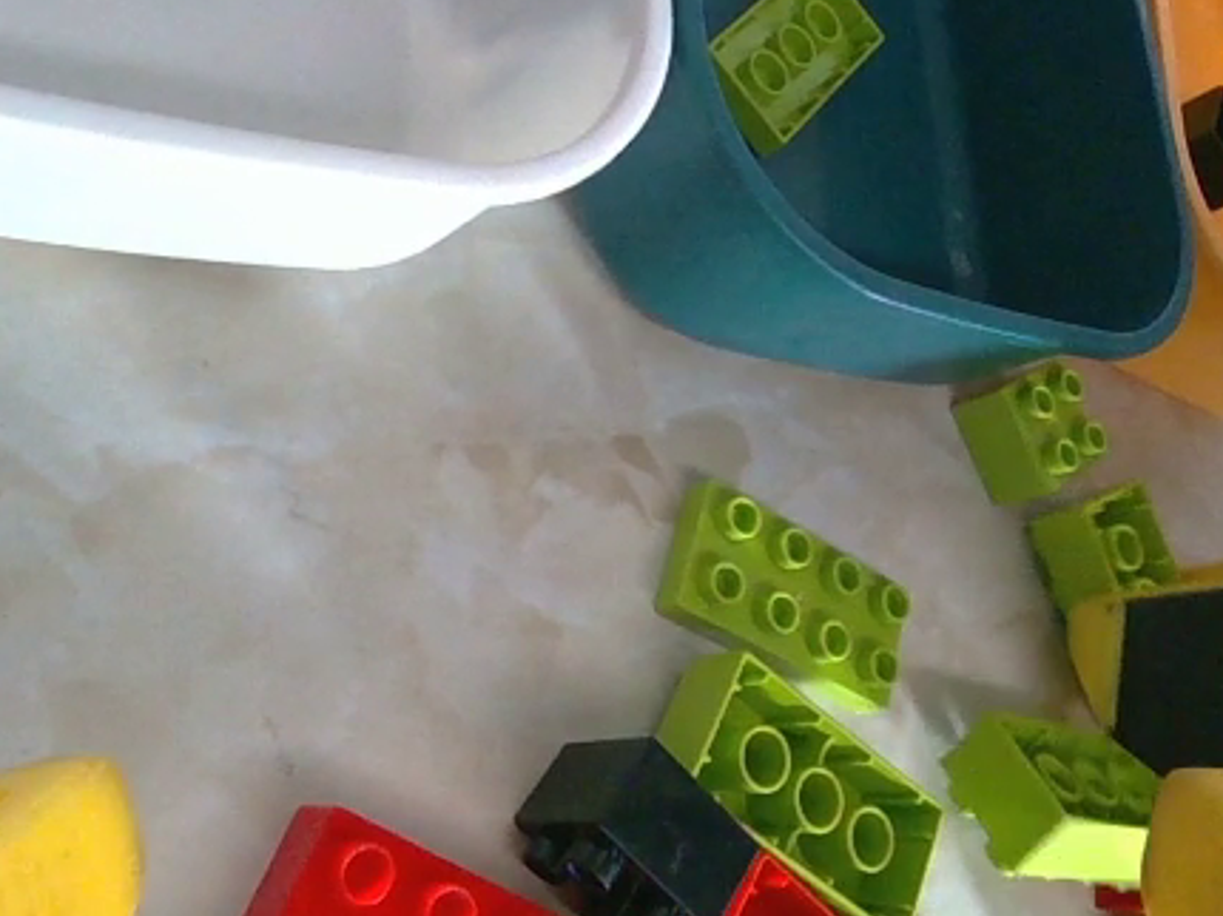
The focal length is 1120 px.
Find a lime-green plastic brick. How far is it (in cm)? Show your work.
Location: (806, 786)
Opposite edges: (686, 673), (919, 886)
Span in the image = sqrt((919 - 686)^2 + (886 - 673)^2) = 316 px
Actual span ≈ 6.7 cm
Distance = focal length * actual span / span in the image = 1120 * 6.7 / 316 = 23.7 cm
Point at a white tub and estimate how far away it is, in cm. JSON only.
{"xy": [46, 12], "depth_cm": 20.6}
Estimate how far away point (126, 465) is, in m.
0.193
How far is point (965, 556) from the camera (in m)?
0.306
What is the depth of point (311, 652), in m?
0.202
